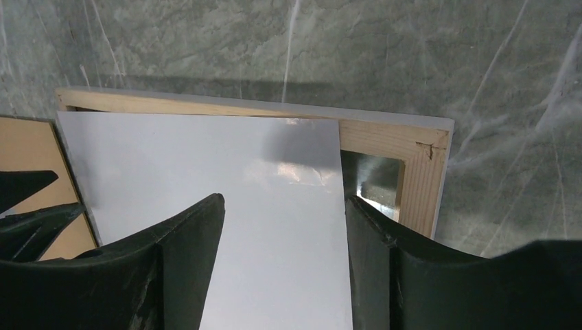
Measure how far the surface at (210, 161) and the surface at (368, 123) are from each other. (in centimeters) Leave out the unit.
12
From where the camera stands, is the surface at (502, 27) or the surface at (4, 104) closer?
surface at (502, 27)
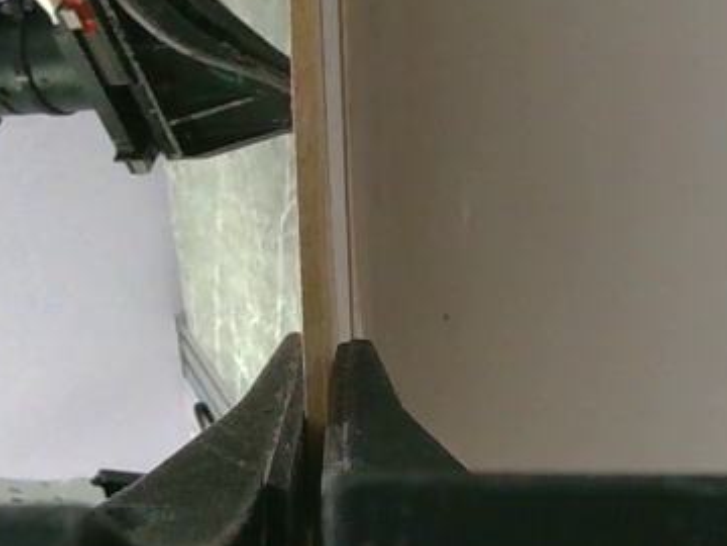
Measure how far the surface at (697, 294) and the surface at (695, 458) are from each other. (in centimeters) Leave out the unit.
5
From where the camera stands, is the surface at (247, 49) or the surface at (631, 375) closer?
surface at (631, 375)
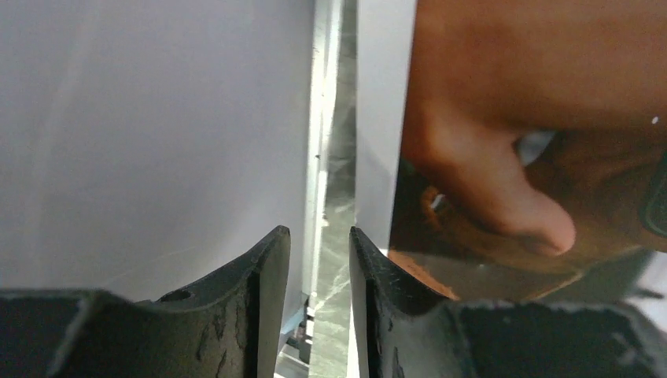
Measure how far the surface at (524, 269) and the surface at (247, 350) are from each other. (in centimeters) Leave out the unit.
11
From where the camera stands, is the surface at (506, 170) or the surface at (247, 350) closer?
surface at (247, 350)
